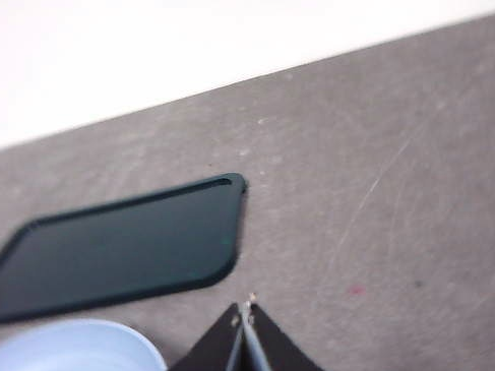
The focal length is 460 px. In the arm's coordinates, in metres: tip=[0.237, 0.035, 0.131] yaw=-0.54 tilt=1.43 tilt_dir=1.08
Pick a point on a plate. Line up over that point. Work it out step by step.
Plate: at (78, 360)
Where the gripper would land: below the image
Gap right in the image ≈ -0.152 m
Gap up in the image ≈ 0.136 m
Image right, in the arm's axes = (cos(yaw), sin(yaw)) = (cos(-0.54), sin(-0.54)) = (0.858, -0.514)
Image up, in the arm's axes = (-sin(yaw), cos(yaw)) = (0.514, 0.858)
Move = gap right × image right + gap up × image up = -0.152 × (0.858, -0.514) + 0.136 × (0.514, 0.858) = (-0.061, 0.195) m
Goal = tip + move = (0.237, 0.035) + (-0.061, 0.195) = (0.176, 0.230) m
Distance to move = √((-0.061)² + 0.195²) = 0.204 m
Lined up to begin with (within 0.02 m)? 0.204 ≥ 0.02, so no
